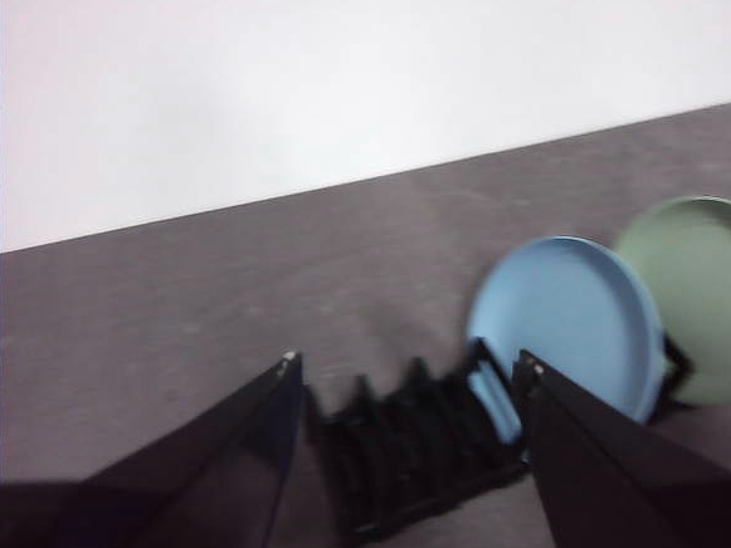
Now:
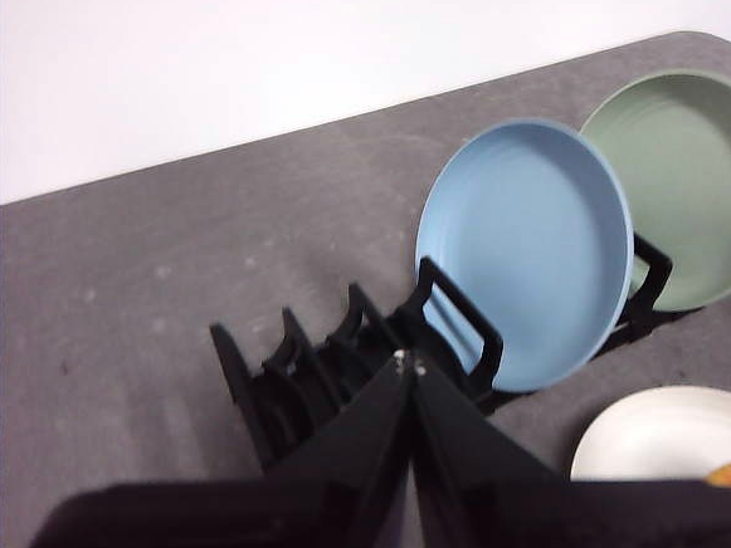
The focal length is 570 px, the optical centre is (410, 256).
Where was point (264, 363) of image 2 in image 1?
[335, 414]
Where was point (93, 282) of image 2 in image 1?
[195, 314]
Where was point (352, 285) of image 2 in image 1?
[415, 358]
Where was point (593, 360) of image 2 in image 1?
hidden
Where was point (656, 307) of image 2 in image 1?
[678, 399]
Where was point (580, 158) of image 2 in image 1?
[622, 283]
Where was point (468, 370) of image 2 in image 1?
[506, 440]
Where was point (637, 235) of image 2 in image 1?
[667, 337]
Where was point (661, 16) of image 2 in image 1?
[724, 86]
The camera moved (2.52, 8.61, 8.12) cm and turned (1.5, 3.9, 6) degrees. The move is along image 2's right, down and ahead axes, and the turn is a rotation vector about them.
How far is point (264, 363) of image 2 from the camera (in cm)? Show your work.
Match in image 1: (335, 414)
Lens distortion: small
Corrected for the turn = (335, 414) rotated by (-1.5, -3.9, -6) degrees = (313, 441)
Shift in y = 441 - 363 = 78 px
Pixels from centre = 441 - 256 = 185 px
Depth = (focal length × move down - pixels from centre × move ahead) / shift = (570 × 8.61 - 185 × 8.12) / 78 = (4907.7 - 1502.2) / 78 = 3405.5 / 78 = 43.7 cm
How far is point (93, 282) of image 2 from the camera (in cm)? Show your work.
Match in image 1: (195, 314)
Lens distortion: small
Corrected for the turn = (195, 314) rotated by (-1.5, -3.9, -6) degrees = (157, 356)
Shift in y = 356 - 282 = 74 px
Pixels from centre = 356 - 256 = 100 px
Depth = (focal length × move down - pixels from centre × move ahead) / shift = (570 × 8.61 - 100 × 8.12) / 74 = (4907.7 - 812) / 74 = 4095.7 / 74 = 55.3 cm
